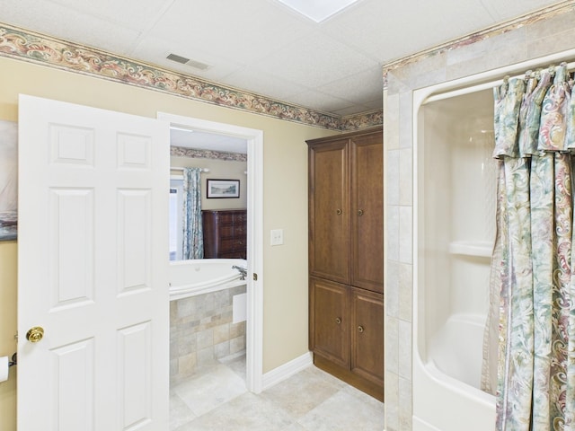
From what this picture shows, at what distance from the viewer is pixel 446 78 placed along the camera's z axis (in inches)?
65.6

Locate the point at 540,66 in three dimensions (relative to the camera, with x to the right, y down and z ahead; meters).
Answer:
(1.10, -0.65, 1.40)

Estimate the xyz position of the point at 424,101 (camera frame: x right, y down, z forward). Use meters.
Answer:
(0.75, -0.62, 1.76)

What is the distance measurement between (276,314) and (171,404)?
39.2 inches

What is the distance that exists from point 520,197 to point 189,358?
2.64m

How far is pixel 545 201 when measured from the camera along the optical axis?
1.38m

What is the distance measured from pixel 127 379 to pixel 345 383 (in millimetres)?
1686

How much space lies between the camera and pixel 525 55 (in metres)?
1.43

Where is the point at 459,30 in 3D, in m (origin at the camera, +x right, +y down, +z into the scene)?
(0.82, -0.88, 1.54)

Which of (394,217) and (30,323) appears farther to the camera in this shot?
(394,217)

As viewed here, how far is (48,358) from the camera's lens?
5.03 ft

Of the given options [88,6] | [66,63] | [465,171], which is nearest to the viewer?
[88,6]

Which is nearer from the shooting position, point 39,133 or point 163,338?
point 39,133

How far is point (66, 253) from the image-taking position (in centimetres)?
157

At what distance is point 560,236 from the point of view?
1354 mm

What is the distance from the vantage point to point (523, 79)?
56.5 inches

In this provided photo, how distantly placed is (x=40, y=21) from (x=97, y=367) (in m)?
1.68

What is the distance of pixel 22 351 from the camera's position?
1.47 metres

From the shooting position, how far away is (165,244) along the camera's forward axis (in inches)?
75.4

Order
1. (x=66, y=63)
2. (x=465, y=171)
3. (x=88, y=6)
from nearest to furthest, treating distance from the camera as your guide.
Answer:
(x=88, y=6) → (x=66, y=63) → (x=465, y=171)

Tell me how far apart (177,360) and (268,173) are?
172 cm

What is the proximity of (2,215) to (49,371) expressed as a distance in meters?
0.77
